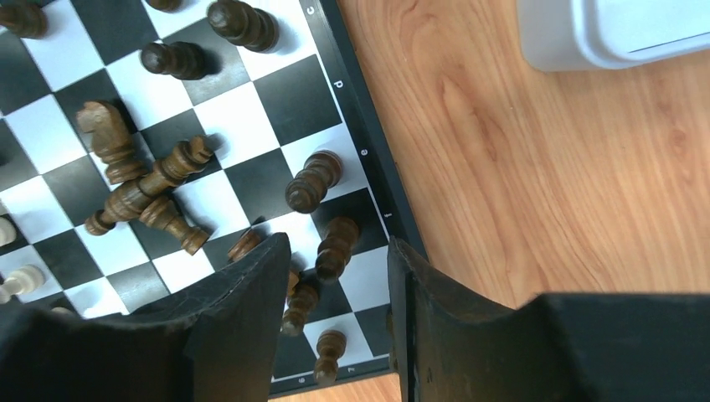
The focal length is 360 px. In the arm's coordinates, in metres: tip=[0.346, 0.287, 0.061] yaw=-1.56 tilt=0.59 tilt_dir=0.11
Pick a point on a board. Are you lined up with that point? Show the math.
Board: at (280, 104)
Going straight down, the gripper lands at: (342, 223)
Error right in the picture ≈ -0.027 m
Error up in the picture ≈ 0.054 m
Picture right, in the arm's axes = (cos(yaw), sin(yaw)) = (cos(-1.56), sin(-1.56)) = (0.011, -1.000)
Picture up, in the arm's axes = (-sin(yaw), cos(yaw)) = (1.000, 0.011)
Move = error right · picture right + error up · picture up = -0.027 · (0.011, -1.000) + 0.054 · (1.000, 0.011) = (0.054, 0.028) m
New position = tip + move = (0.346, 0.287) + (0.054, 0.028) = (0.400, 0.315) m
Distance to move = √(0.054² + 0.028²) = 0.061 m
Lined up (within 0.02 m)? 0.061 ≥ 0.02, so no
